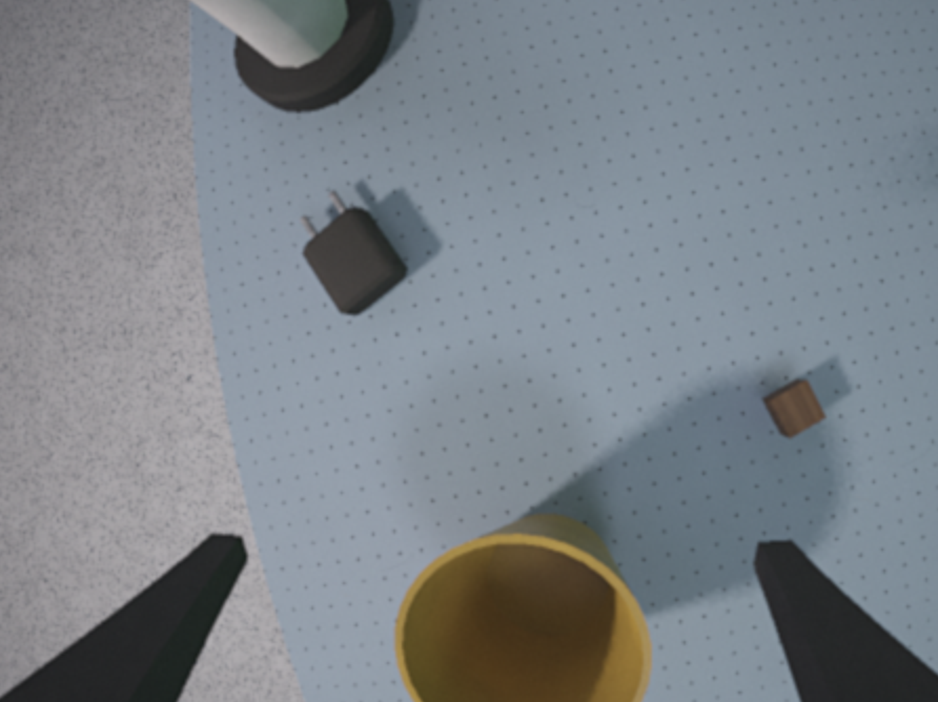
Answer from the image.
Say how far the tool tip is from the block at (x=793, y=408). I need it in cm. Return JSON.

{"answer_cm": 19.7}

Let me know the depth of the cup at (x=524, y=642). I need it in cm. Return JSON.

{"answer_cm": 28.8}

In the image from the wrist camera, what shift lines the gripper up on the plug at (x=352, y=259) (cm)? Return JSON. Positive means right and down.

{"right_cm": -8.0, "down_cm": -1.1}

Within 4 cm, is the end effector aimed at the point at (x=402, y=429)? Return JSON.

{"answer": false}

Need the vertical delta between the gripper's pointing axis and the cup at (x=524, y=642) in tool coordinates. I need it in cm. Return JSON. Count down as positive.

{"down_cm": 15.5}

